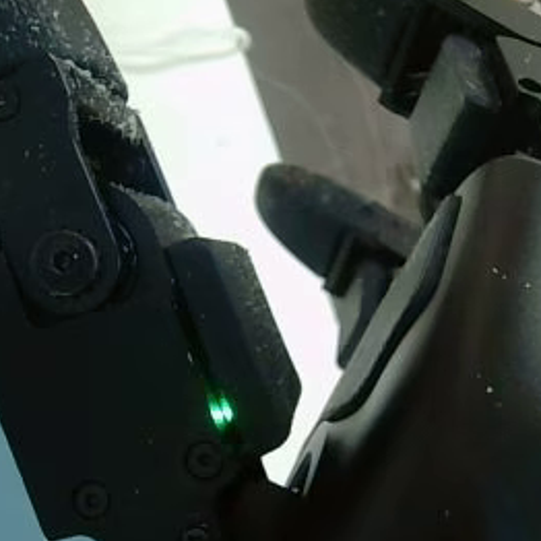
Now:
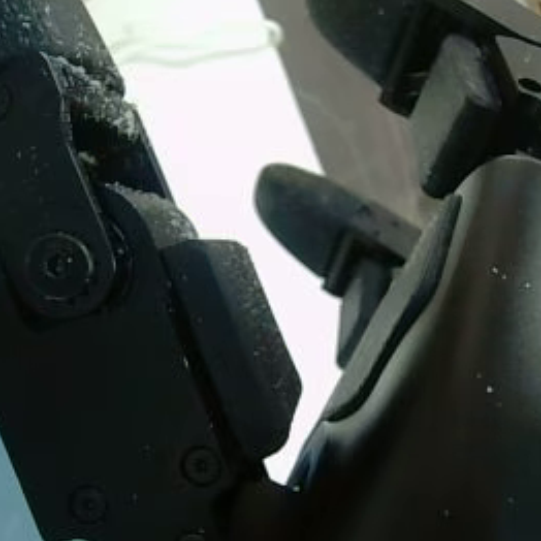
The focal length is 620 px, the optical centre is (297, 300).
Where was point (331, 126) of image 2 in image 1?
[308, 119]
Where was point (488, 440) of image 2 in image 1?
on the gripper
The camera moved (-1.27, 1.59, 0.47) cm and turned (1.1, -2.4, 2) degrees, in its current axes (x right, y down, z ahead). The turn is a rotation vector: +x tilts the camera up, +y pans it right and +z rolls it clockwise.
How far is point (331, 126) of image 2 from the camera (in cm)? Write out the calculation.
In image 1: (308, 119)
Lens distortion: small
Without the rotation = (308, 119) rotated by (-1.1, 2.4, -2) degrees = (328, 131)
Parallax in y = 131 - 126 = 5 px, too small to triangulate
Depth by eye ≈ 231.4 cm
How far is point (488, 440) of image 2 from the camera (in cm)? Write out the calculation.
In image 1: it moves with the camera, so can't triangulate
Depth by eye ≈ 6.3 cm
